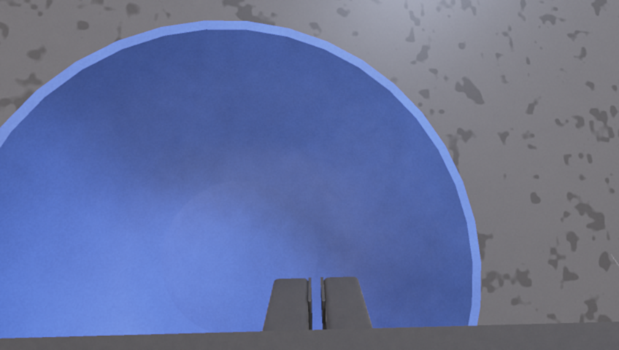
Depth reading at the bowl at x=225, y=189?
I'd say 158 mm.
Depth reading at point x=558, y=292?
I'd say 181 mm.
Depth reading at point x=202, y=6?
I'd say 173 mm.
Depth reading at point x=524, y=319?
I'd say 176 mm.
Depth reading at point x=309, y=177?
I'd say 163 mm.
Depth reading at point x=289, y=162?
I'd say 162 mm.
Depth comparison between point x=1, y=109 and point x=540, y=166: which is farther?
Looks like point x=540, y=166.
